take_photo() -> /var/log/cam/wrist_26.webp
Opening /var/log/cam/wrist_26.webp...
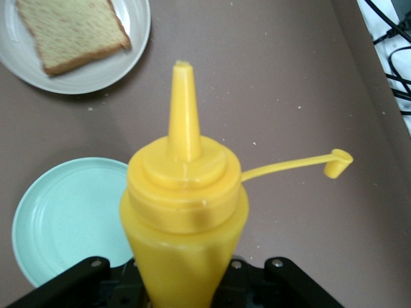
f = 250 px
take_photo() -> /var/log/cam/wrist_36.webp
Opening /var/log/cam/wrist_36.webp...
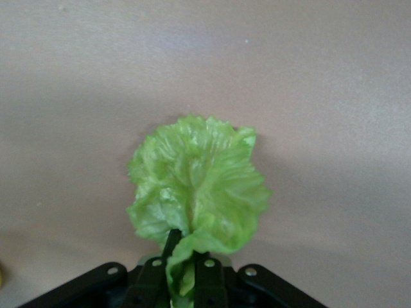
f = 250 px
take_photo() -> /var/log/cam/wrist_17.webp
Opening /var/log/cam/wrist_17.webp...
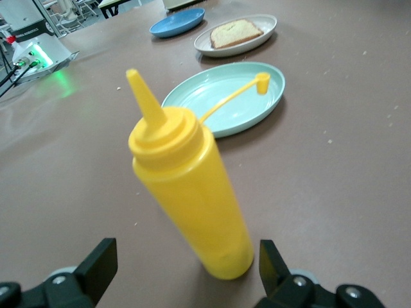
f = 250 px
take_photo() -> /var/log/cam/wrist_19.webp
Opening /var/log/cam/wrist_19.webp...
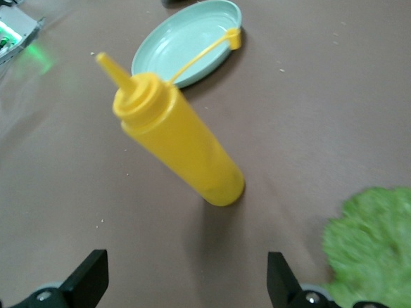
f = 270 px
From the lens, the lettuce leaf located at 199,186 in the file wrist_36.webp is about 146 mm away.
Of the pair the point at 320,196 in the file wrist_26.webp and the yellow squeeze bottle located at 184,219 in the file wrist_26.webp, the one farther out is the point at 320,196 in the file wrist_26.webp.
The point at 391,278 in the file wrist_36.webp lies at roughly 164 mm from the camera.
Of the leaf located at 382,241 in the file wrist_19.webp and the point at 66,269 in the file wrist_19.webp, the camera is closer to the leaf located at 382,241 in the file wrist_19.webp.
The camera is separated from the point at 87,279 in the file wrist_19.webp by 124 mm.
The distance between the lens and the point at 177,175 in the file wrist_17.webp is 119 mm.
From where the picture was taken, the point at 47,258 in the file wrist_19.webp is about 353 mm away.
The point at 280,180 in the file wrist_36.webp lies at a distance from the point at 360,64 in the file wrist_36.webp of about 81 mm.
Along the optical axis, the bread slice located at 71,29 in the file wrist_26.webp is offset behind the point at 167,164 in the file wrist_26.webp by 230 mm.
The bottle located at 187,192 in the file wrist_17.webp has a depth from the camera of 127 mm.
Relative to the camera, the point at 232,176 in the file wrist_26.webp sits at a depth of 84 mm.
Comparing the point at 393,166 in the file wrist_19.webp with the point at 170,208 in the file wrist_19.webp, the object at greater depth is the point at 170,208 in the file wrist_19.webp.
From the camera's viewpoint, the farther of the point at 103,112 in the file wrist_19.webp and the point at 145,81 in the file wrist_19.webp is the point at 103,112 in the file wrist_19.webp.
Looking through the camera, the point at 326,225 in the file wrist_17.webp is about 217 mm away.
